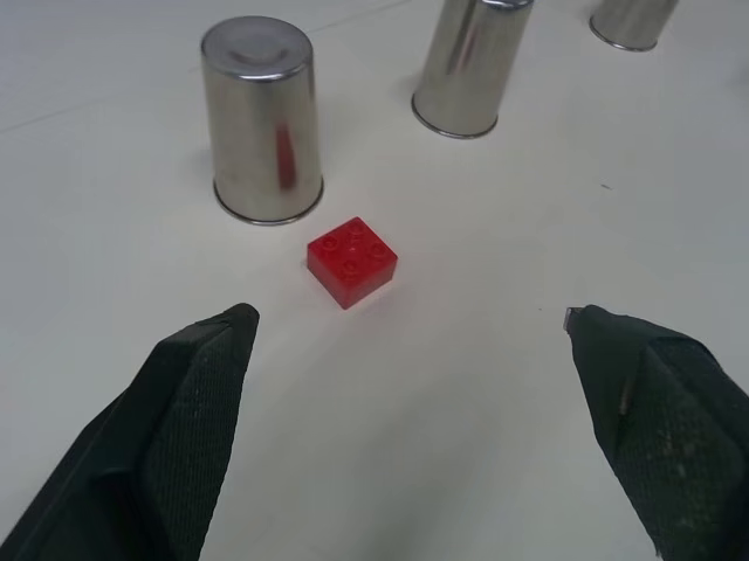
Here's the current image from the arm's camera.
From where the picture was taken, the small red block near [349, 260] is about 9 inches away.
